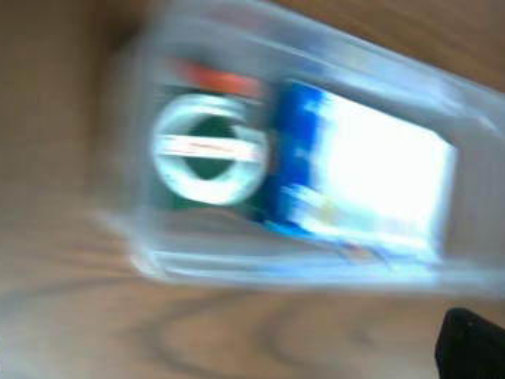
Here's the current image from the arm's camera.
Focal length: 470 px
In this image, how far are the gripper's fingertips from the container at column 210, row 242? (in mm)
roughly 221 millimeters
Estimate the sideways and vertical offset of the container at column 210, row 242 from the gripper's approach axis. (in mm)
right by 5 millimeters, down by 111 millimeters
